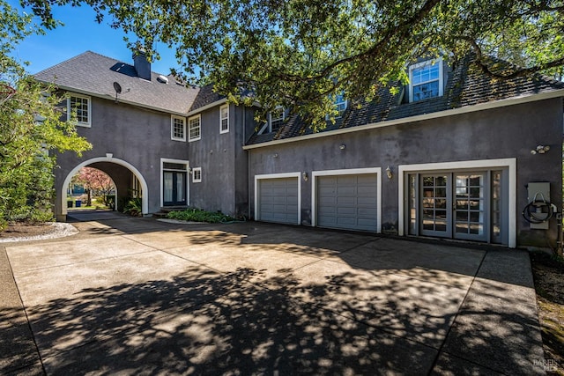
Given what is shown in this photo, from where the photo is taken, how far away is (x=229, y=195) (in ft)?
42.6

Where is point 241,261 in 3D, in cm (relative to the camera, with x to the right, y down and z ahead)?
(-85, 154, 540)

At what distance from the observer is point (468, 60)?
280 inches

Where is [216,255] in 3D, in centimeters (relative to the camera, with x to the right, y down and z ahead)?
(-150, 155, 593)

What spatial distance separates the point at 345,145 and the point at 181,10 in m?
6.58

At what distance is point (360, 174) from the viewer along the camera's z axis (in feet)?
30.7

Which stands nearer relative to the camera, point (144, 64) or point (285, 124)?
point (285, 124)

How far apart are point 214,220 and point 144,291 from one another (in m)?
8.34

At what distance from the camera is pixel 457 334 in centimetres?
270

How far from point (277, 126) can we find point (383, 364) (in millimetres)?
11709

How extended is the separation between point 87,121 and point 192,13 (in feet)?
34.1

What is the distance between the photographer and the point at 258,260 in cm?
553

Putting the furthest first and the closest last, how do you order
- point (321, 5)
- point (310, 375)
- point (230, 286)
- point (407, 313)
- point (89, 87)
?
1. point (89, 87)
2. point (321, 5)
3. point (230, 286)
4. point (407, 313)
5. point (310, 375)

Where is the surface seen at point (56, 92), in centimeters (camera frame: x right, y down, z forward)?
(-979, -414, 1130)

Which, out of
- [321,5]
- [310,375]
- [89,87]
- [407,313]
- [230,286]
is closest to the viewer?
[310,375]

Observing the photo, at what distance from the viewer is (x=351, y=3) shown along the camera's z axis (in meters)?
5.30

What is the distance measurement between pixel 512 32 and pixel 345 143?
5.11m

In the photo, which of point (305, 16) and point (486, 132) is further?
point (486, 132)

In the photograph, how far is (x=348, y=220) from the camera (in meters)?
9.65

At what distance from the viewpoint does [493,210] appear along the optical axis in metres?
7.01

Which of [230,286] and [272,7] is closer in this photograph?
[230,286]

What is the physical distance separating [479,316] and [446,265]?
223 centimetres

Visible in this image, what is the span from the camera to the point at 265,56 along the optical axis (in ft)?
18.4
